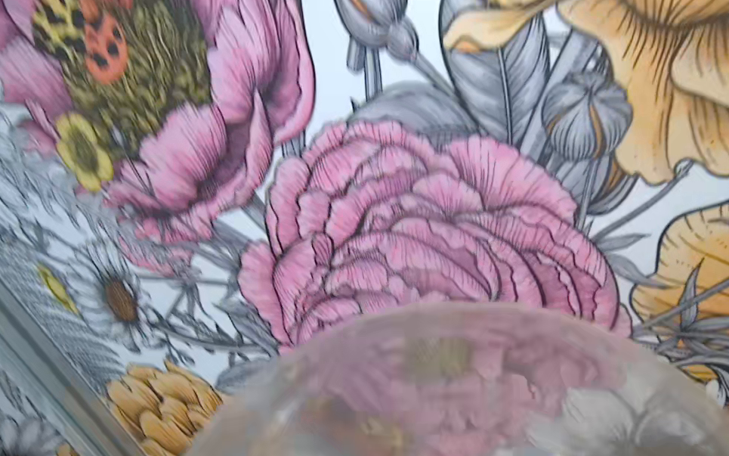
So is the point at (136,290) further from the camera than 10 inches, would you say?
yes
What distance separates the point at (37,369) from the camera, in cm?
65
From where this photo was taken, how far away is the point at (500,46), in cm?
31
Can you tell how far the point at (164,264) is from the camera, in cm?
52
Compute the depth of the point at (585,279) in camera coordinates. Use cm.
34
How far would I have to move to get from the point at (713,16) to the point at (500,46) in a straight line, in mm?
114
